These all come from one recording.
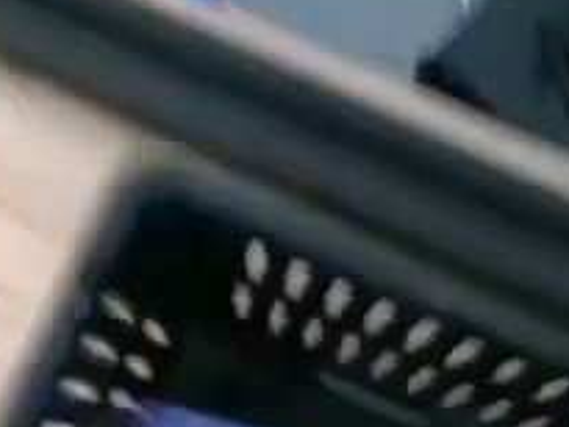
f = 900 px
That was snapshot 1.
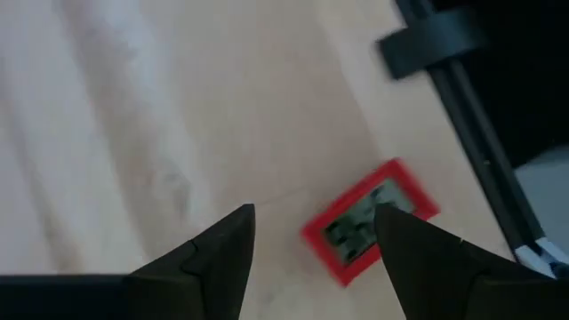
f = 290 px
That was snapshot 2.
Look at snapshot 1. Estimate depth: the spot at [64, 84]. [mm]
187 mm
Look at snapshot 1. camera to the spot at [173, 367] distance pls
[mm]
169 mm
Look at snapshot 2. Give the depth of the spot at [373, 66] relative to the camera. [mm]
163 mm
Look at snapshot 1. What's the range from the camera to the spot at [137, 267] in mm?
131 mm
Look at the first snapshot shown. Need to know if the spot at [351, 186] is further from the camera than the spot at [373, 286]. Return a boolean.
true
